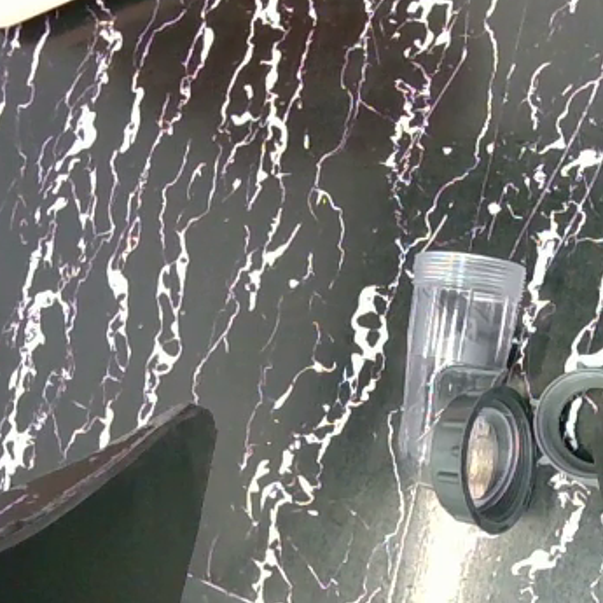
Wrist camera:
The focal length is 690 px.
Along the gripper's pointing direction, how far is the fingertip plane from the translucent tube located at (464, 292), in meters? 0.145
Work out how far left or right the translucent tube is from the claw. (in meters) right: 0.031
